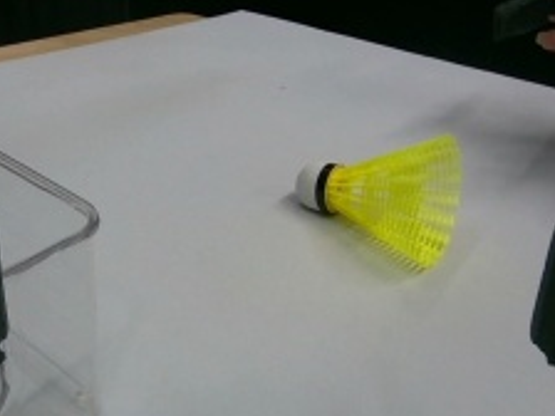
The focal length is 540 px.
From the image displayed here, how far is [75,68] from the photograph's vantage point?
445mm

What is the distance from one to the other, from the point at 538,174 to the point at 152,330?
0.30 metres

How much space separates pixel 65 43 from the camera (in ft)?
1.79

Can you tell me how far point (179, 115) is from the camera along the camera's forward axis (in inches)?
15.40

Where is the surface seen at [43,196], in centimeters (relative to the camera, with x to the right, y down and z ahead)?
(-6.7, -0.3, 14.8)

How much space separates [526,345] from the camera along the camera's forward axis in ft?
0.78

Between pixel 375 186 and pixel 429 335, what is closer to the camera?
pixel 429 335

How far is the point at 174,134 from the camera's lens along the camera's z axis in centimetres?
36.2

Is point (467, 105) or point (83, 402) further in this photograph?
point (467, 105)

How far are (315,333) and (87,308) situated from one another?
10.6cm

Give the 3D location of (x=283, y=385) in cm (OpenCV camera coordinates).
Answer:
(0.2, 6.5, 19.6)

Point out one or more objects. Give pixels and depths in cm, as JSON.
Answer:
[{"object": "shuttlecock", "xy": [395, 199], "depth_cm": 27.3}]

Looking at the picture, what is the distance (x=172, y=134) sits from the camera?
362mm

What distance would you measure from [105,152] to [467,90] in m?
0.36

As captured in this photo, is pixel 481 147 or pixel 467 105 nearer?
pixel 481 147

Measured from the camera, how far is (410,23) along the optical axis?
0.74 meters

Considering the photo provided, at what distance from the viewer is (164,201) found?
0.29 m

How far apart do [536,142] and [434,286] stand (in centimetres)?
23.3
